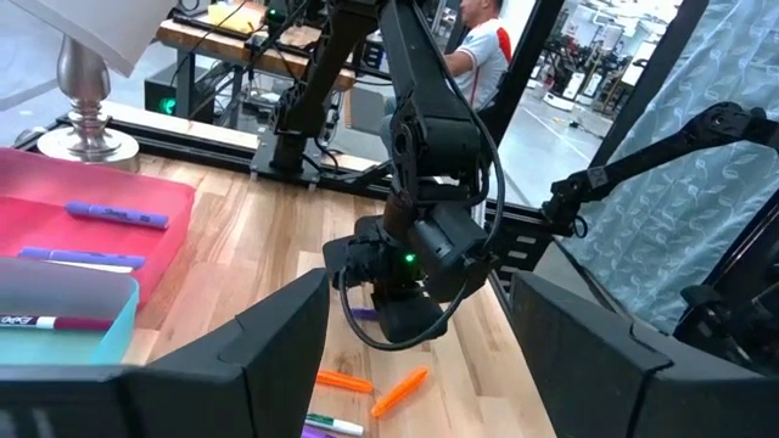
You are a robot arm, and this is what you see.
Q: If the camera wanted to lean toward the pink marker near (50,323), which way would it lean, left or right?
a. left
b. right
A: a
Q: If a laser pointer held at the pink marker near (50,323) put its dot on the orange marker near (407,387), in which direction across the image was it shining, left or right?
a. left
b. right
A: b
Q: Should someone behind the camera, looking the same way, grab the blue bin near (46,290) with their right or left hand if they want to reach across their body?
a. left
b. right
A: b
